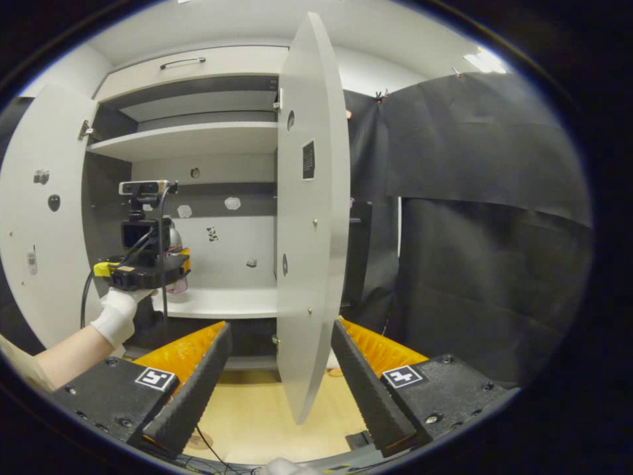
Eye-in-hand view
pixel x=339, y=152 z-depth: 0.153 m.
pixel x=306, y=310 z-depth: 0.224 m.
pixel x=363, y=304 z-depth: 1.105 m.
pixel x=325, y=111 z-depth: 0.152 m.
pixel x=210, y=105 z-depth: 0.483 m.
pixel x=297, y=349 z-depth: 0.267 m.
